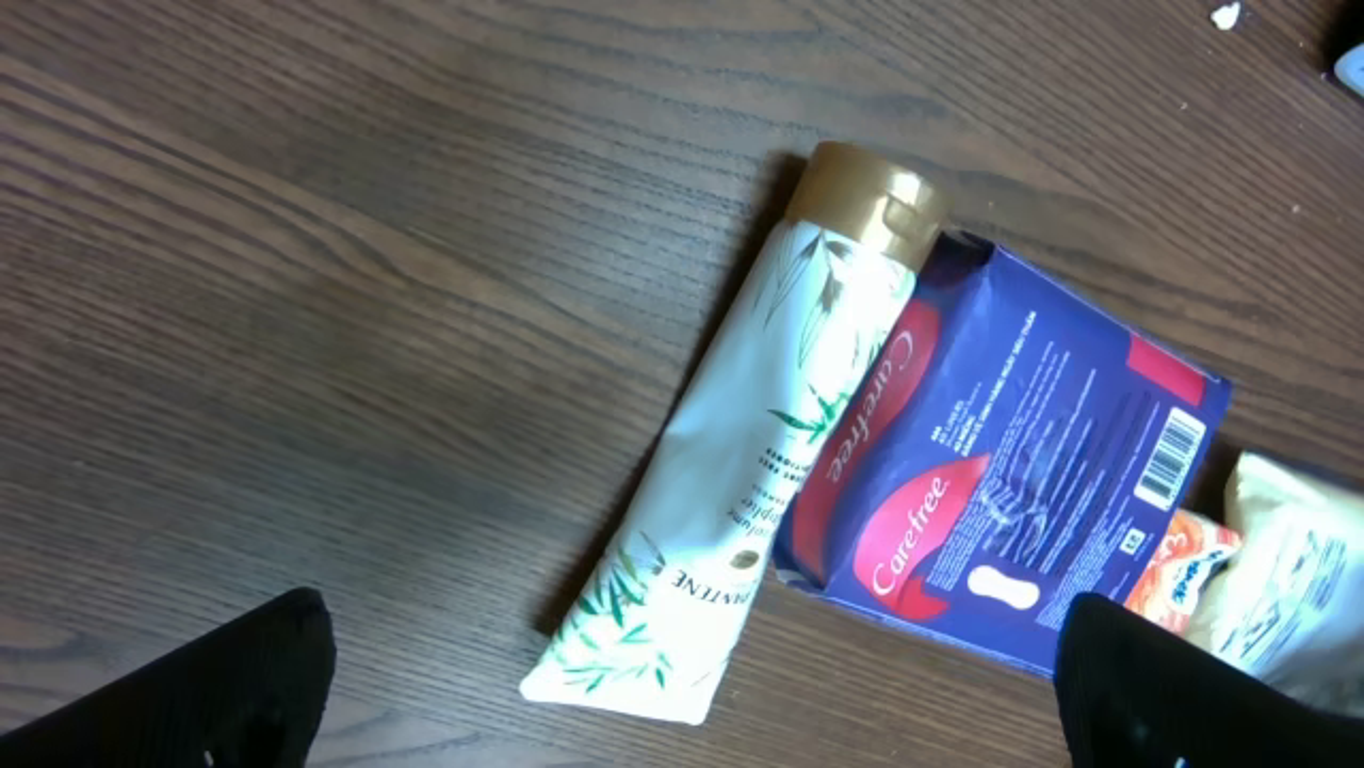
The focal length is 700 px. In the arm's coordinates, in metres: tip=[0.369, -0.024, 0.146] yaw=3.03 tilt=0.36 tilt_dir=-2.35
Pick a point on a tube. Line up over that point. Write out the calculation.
Tube: at (636, 653)
Where the gripper would land: (583, 406)
Gap right in the picture ~ 0.014 m
Gap up in the picture ~ -0.081 m
Picture right, in the arm's axes = (cos(yaw), sin(yaw)) = (cos(3.03), sin(3.03)) = (-0.994, 0.111)
Picture up, in the arm's axes = (-sin(yaw), cos(yaw)) = (-0.111, -0.994)
Move = gap right * picture right + gap up * picture up = 0.014 * (-0.994, 0.111) + (-0.081) * (-0.111, -0.994) = (-0.005, 0.082) m
Goal = tip + move = (0.369, -0.024) + (-0.005, 0.082) = (0.364, 0.058) m
Distance to move = sqrt((-0.005)**2 + 0.082**2) = 0.082 m
Lined up to begin with (within 0.02 m)? 0.082 >= 0.02, so no
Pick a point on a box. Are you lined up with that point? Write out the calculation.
Box: at (983, 508)
Where the gripper would land: (583, 406)
Gap right in the picture ~ 0.120 m
Gap up in the picture ~ -0.026 m
Picture right, in the arm's axes = (cos(yaw), sin(yaw)) = (cos(3.03), sin(3.03)) = (-0.994, 0.111)
Picture up, in the arm's axes = (-sin(yaw), cos(yaw)) = (-0.111, -0.994)
Move = gap right * picture right + gap up * picture up = 0.120 * (-0.994, 0.111) + (-0.026) * (-0.111, -0.994) = (-0.116, 0.039) m
Goal = tip + move = (0.369, -0.024) + (-0.116, 0.039) = (0.253, 0.015) m
Distance to move = sqrt((-0.116)**2 + 0.039**2) = 0.122 m
Lined up (within 0.02 m)? 0.122 >= 0.02, so no
